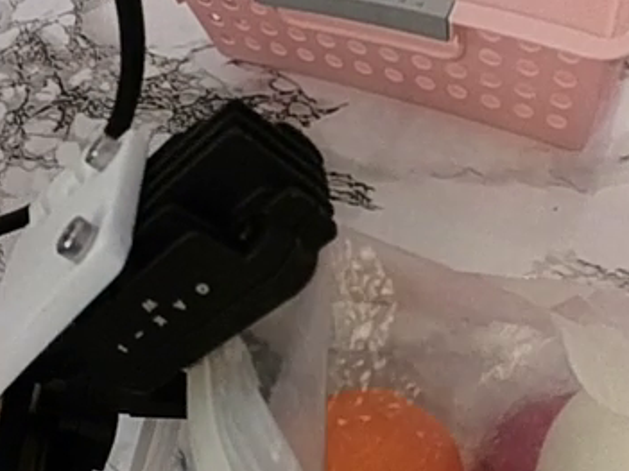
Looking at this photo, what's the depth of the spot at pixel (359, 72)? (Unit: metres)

0.280

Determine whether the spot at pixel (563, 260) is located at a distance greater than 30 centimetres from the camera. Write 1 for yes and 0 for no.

0

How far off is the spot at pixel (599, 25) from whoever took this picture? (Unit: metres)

0.281

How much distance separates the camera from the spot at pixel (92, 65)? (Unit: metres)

0.350

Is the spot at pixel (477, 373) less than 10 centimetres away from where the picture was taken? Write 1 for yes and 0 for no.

0

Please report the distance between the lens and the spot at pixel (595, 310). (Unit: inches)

9.1

